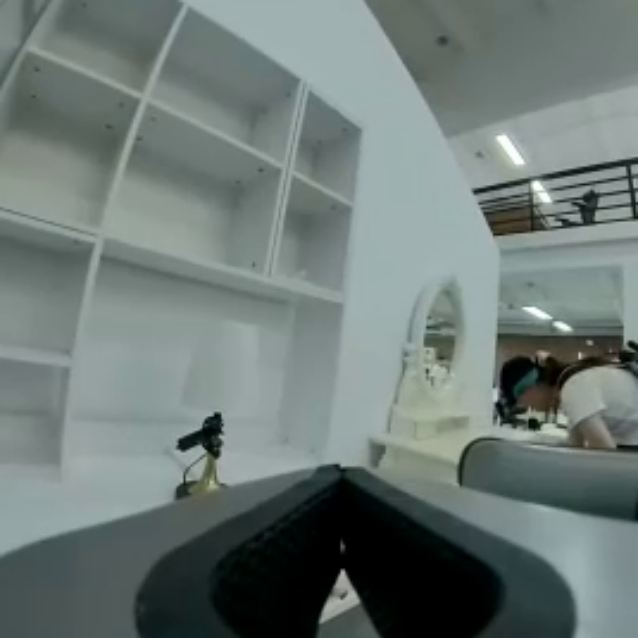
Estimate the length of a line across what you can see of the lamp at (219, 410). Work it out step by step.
Physical span ≈ 12.4 cm
Edge pixels: (186, 406), (248, 414)
Span in the image = sqrt((248 - 186)^2 + (414 - 406)^2) = 63 px
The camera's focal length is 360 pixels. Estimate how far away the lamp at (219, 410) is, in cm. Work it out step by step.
Distance from the camera = focal length * physical span / span in the image = 360 * 12.4 / 63 = 70.9 cm
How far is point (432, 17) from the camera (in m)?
4.576
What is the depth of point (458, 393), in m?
2.113
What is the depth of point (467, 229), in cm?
237.9
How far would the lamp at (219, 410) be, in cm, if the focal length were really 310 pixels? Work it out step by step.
Distance from the camera = focal length * physical span / span in the image = 310 * 12.4 / 63 = 61.0 cm
